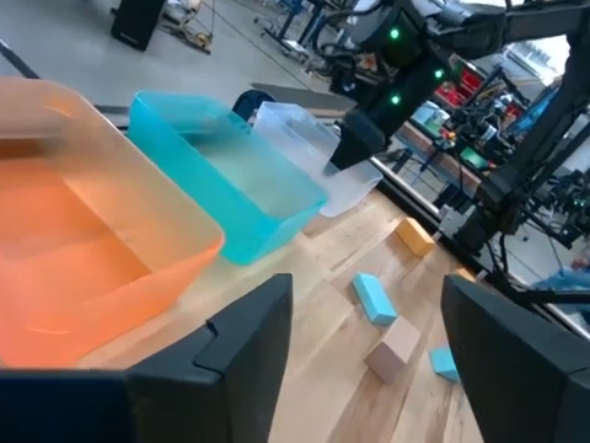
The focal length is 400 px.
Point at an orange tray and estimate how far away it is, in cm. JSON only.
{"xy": [80, 241], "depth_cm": 28.2}
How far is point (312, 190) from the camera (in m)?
0.437
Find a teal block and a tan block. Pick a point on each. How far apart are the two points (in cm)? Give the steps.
Teal block: pixel (440, 356), depth ≈ 43.1 cm
Tan block: pixel (389, 357), depth ≈ 35.2 cm
Gap across the image ≈ 7.1 cm
Depth gap = 43.1 - 35.2 = 7.9 cm
Distance = √(gap across the image² + depth gap²) = √(7.1² + 7.9²) = 10.6 cm
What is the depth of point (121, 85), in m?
2.497
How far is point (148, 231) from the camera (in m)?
0.299
